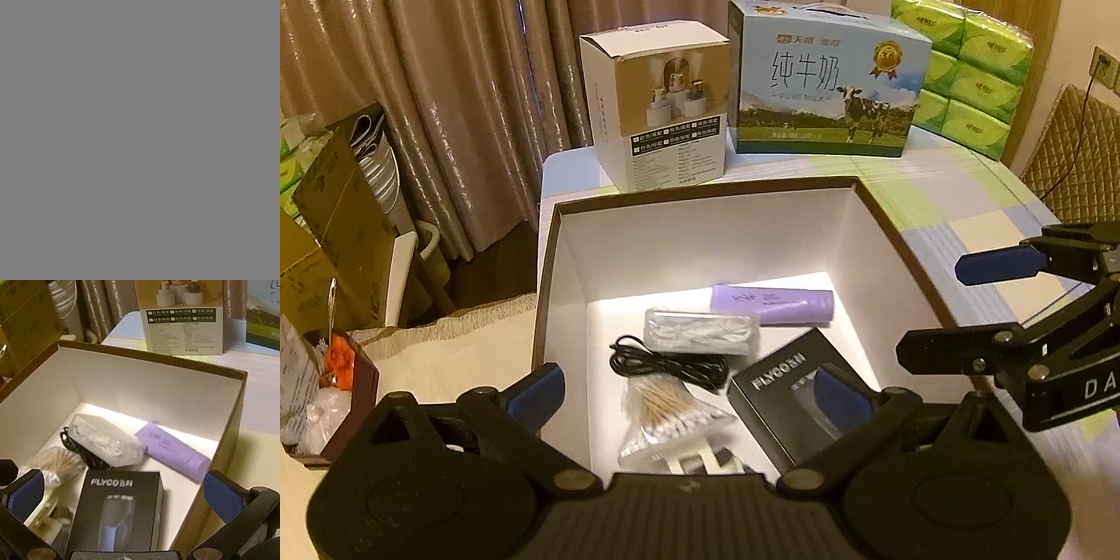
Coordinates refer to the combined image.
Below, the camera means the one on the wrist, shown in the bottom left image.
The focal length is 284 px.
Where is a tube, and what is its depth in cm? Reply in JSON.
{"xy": [173, 450], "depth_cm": 30.6}
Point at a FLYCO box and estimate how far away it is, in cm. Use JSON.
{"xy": [117, 510], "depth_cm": 24.7}
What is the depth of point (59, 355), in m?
0.36
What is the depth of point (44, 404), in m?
0.36
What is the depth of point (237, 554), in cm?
5.9
